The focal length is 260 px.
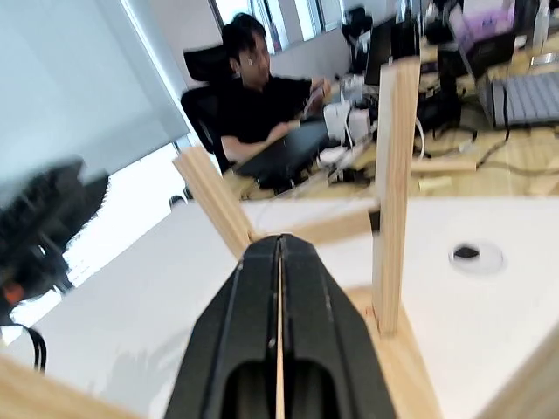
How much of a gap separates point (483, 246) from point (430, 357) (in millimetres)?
172

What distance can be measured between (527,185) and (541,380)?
1.045 ft

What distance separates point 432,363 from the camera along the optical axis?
0.803 ft

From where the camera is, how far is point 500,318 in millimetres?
257

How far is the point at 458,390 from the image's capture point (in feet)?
0.729

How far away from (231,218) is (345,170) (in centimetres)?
44.6

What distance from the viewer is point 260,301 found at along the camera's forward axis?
2.46 inches

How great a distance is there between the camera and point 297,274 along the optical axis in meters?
0.069

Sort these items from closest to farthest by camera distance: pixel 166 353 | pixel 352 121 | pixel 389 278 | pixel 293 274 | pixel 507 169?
pixel 293 274, pixel 389 278, pixel 166 353, pixel 507 169, pixel 352 121

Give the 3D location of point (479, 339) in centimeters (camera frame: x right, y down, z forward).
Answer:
(18.8, 10.7, 24.8)

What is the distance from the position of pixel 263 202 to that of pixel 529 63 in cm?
92.5

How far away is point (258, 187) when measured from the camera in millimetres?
731

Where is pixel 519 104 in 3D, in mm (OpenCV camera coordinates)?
(536, -269, 586)

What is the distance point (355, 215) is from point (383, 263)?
4.7 centimetres

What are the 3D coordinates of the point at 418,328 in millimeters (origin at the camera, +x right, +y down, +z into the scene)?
(144, 108, 275)

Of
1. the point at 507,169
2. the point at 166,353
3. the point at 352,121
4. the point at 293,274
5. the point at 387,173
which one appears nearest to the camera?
the point at 293,274

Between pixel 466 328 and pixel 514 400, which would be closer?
pixel 514 400

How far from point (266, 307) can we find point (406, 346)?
240 millimetres

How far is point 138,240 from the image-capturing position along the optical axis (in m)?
0.710

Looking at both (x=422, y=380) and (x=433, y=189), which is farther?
(x=433, y=189)

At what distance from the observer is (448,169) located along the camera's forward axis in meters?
0.506

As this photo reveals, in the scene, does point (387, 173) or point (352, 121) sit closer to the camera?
point (387, 173)

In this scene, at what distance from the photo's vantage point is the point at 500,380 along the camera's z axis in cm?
21.8
